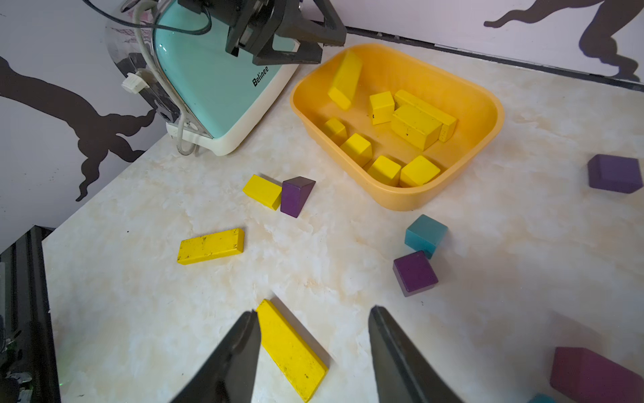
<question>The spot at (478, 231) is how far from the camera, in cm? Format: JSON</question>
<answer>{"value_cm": 24.2}</answer>
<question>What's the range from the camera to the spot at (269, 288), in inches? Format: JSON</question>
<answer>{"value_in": 10.6}</answer>
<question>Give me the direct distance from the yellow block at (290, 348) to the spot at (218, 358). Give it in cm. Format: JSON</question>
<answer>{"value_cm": 17.9}</answer>
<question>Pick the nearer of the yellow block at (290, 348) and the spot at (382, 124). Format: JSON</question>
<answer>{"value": "yellow block at (290, 348)"}</answer>
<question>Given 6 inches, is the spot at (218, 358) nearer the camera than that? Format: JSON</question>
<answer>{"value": true}</answer>
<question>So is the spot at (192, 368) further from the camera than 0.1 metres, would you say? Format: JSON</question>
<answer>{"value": true}</answer>
